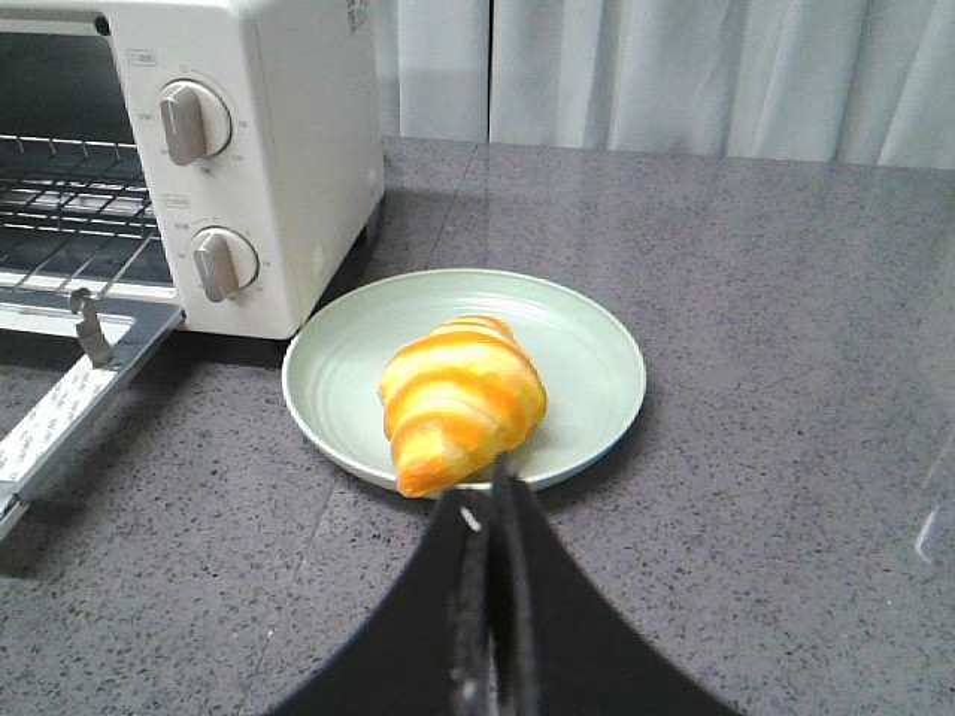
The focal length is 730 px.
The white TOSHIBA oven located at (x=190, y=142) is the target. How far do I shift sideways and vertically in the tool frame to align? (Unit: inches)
left by 5.3 in; up by 1.5 in

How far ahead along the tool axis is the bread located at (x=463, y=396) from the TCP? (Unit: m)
0.201 m

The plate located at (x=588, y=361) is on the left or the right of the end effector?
right

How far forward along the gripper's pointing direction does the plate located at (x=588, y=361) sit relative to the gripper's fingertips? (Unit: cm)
30.2 cm

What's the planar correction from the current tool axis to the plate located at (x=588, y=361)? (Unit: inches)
right by 2.5 in; down by 3.6 in

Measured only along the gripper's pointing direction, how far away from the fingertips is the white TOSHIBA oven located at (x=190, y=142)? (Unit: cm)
25.0 cm

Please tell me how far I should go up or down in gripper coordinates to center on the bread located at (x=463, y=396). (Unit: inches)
down by 2.7 in

